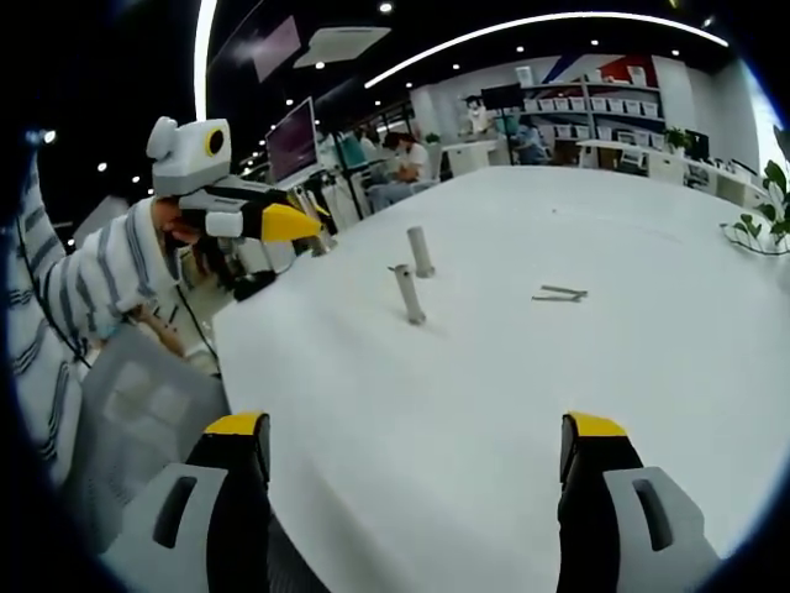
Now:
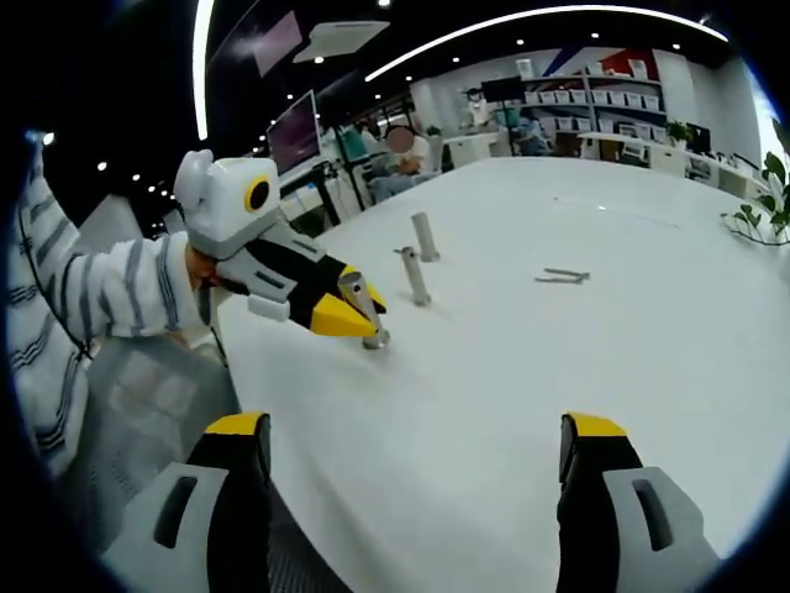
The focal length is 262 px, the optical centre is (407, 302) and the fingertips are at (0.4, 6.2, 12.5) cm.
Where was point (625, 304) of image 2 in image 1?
[623, 321]
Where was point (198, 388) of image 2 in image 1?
[192, 396]
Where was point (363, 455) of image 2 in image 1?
[359, 464]
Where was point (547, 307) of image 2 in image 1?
[544, 324]
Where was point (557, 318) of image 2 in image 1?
[553, 336]
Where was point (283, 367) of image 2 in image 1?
[278, 376]
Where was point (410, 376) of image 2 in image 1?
[406, 387]
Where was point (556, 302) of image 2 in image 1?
[554, 319]
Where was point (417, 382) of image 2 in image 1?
[413, 393]
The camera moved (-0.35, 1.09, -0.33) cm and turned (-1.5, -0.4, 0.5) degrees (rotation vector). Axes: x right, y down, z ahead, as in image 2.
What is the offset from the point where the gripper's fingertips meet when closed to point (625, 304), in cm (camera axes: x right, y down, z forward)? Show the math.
Match in image 1: (623, 321)
Lens distortion: too large to triangulate
Depth by eye ≈ 18.3 cm
Right of the camera ≈ 20.5 cm
Down from the camera ≈ 0.2 cm
Offset = (right, down, depth) - fingertips = (20.5, 0.2, 18.3) - (0.4, 6.2, 12.5) = (20.1, -6.0, 5.8) cm
If I closed now, would that point be between the fingertips? no
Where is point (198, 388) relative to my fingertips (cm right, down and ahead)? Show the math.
Match in image 1: (192, 396)
Lens distortion: too large to triangulate
Depth by eye ≈ 21.1 cm
Right of the camera ≈ -23.4 cm
Down from the camera ≈ 9.7 cm
Offset = (right, down, depth) - fingertips = (-23.4, 9.7, 21.1) - (0.4, 6.2, 12.5) = (-23.8, 3.5, 8.6) cm
If I closed now, would that point be between the fingertips? no
